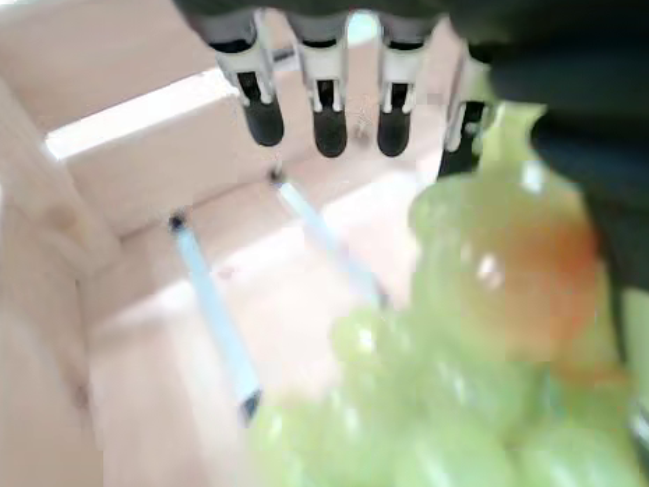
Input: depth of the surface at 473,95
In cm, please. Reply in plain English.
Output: From the lens, the surface at 473,95 is about 12.8 centimetres away.
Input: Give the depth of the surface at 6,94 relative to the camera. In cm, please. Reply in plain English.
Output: The z-distance from the camera to the surface at 6,94 is 26.0 centimetres.
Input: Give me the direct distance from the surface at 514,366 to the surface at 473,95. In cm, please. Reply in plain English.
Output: Going straight from the surface at 514,366 to the surface at 473,95 covers 8.0 centimetres.
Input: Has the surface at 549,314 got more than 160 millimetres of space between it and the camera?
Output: No.
